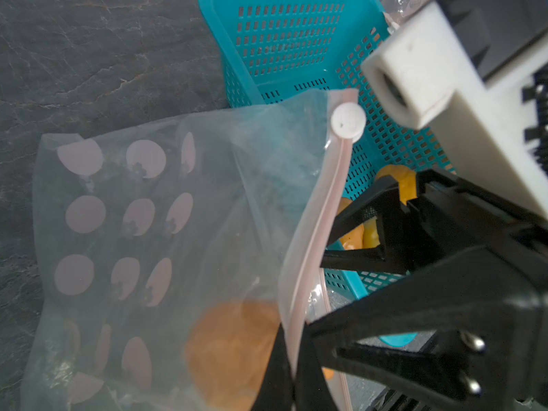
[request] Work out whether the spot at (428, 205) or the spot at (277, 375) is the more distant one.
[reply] the spot at (428, 205)
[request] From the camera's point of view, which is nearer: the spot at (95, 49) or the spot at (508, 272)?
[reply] the spot at (508, 272)
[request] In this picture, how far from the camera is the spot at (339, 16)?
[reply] approximately 310 millimetres
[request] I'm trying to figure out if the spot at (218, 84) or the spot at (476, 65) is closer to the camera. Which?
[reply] the spot at (476, 65)
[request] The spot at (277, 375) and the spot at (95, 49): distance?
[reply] approximately 346 millimetres
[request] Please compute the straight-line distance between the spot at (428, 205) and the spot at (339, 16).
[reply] approximately 315 millimetres
